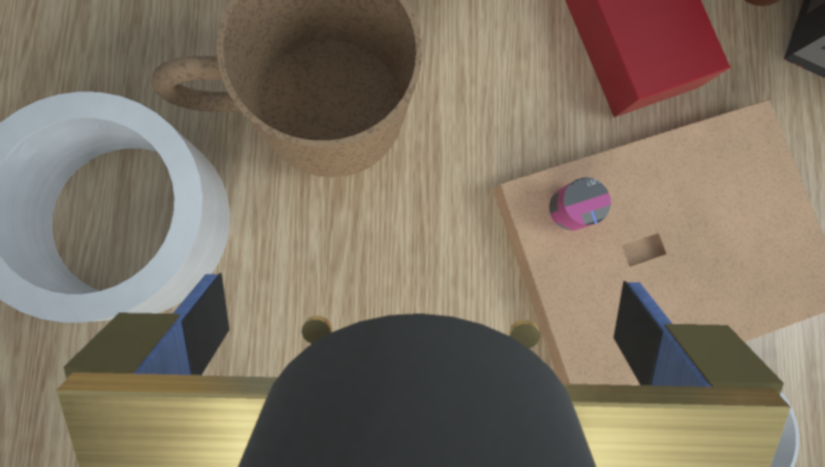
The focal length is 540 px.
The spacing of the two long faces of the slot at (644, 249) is 1 cm.
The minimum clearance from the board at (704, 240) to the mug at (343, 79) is 6 cm.
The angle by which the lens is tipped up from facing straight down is 8°.
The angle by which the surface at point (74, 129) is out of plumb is 0°.
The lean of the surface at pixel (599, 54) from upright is 0°.
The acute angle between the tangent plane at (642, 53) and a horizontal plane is 0°.
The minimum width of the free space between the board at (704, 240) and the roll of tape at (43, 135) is 14 cm.
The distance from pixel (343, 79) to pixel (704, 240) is 21 cm.
